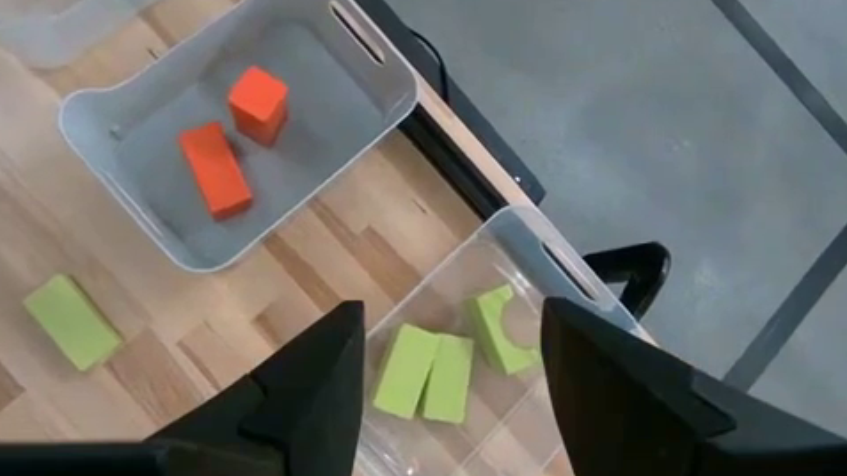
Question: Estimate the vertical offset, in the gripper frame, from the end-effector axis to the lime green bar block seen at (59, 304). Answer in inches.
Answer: Down by 5.2 in.

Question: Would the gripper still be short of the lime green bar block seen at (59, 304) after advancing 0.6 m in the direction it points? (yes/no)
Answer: No.

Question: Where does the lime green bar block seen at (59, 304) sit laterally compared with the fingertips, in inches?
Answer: Left by 9.7 in.

